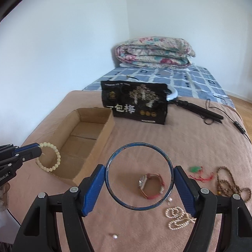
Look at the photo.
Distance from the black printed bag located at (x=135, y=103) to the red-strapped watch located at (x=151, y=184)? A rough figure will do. About 26 cm.
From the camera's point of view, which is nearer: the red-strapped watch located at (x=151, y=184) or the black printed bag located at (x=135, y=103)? The red-strapped watch.
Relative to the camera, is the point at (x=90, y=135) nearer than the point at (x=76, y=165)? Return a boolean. False
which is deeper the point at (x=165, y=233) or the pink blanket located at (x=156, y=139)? The pink blanket located at (x=156, y=139).
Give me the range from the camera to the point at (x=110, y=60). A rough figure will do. About 106 cm.
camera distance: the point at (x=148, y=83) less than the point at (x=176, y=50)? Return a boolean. True
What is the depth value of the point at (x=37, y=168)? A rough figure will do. About 32 cm.
